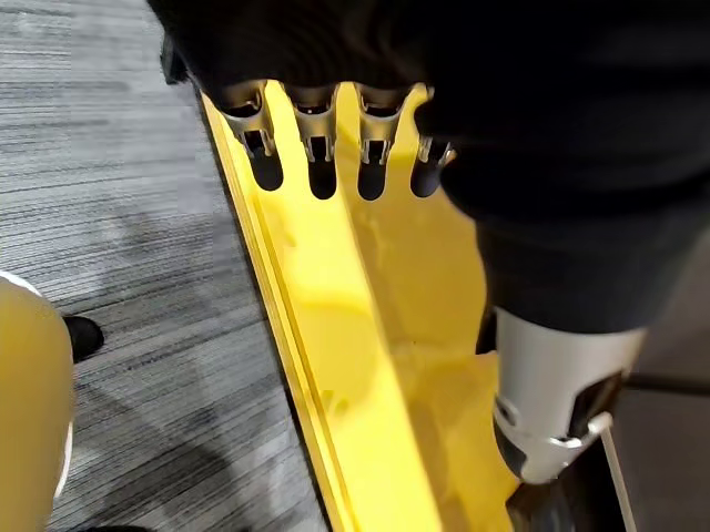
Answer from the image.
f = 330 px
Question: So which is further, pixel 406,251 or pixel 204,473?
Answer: Pixel 204,473, I'd say.

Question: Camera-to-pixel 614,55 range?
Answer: It's 37mm away.

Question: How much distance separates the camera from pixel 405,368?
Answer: Depth: 395mm.

